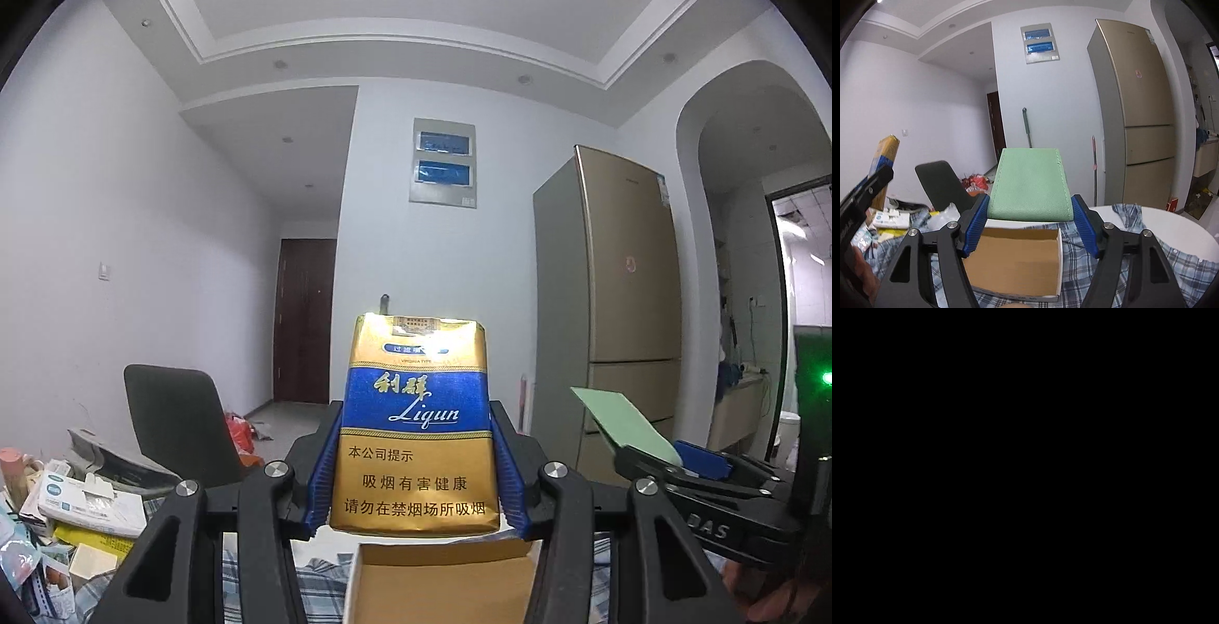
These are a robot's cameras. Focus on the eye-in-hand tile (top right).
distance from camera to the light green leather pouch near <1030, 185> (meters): 0.13
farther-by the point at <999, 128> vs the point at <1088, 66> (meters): 2.95
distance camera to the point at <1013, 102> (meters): 1.30
